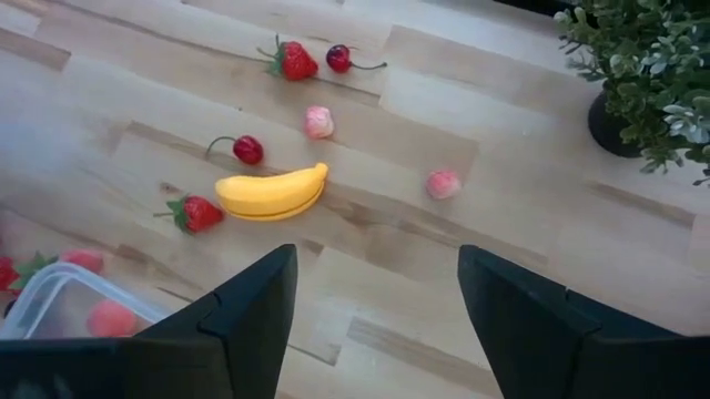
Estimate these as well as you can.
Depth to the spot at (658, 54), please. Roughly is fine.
7 inches

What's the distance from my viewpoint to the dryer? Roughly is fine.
No dryer visible

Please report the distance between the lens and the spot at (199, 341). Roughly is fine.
2 inches

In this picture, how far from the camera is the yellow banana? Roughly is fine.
12 inches

